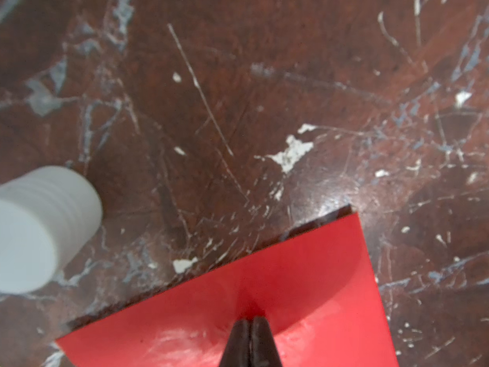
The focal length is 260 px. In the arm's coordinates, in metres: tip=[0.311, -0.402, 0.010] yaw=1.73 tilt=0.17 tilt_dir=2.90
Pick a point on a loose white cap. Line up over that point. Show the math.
Loose white cap: pixel (21, 229)
Spot straight below the gripper: (250, 325)
Gap right in the picture ≈ -0.052 m
Gap up in the picture ≈ 0.051 m
Picture right, in the arm's axes = (cos(yaw), sin(yaw)) = (cos(1.73), sin(1.73)) = (-0.159, 0.987)
Picture up, in the arm's axes = (-sin(yaw), cos(yaw)) = (-0.987, -0.159)
Move = gap right * picture right + gap up * picture up = -0.052 * (-0.159, 0.987) + 0.051 * (-0.987, -0.159) = (-0.042, -0.059) m
New position = tip + move = (0.311, -0.402) + (-0.042, -0.059) = (0.269, -0.461) m
Length of the move = sqrt((-0.042)^2 + (-0.059)^2) = 0.072 m
Lined up to begin with (within 0.02 m)? 0.072 >= 0.02, so no
